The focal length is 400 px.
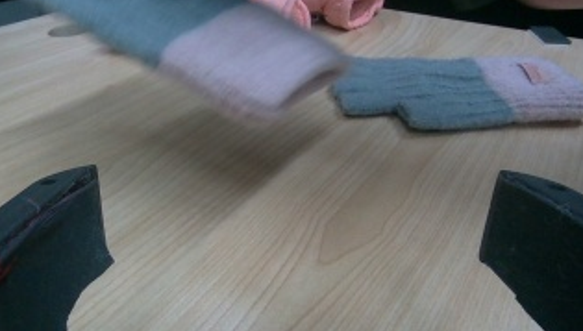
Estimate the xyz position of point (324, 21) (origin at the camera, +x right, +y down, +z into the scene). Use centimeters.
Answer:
(3.4, -15.3, 43.2)

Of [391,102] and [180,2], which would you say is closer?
[180,2]

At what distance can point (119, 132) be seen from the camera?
0.818 ft

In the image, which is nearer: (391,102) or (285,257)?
(285,257)

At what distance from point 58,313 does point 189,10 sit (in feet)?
0.469

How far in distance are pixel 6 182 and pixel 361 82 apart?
0.771 ft

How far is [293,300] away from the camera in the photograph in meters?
0.152

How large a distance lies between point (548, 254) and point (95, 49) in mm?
400

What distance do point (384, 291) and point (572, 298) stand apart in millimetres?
90

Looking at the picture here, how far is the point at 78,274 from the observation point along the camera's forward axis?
7.9 centimetres

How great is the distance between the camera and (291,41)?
0.588 feet

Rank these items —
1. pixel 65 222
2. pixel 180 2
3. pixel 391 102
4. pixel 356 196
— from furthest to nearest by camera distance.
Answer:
1. pixel 391 102
2. pixel 356 196
3. pixel 180 2
4. pixel 65 222

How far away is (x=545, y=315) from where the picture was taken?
3.11 inches

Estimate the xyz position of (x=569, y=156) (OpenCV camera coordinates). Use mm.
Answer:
(154, -5, 237)

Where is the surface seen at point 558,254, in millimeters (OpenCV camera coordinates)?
(47, 16, 75)

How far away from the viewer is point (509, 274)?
0.288 feet

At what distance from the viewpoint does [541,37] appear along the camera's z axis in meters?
0.391

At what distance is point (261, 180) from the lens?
213 millimetres

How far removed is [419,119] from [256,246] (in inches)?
5.33

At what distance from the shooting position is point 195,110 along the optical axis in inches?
10.83

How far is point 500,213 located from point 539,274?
14 millimetres

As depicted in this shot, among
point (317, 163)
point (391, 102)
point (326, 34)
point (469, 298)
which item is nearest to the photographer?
point (469, 298)

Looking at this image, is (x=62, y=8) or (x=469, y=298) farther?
(x=62, y=8)
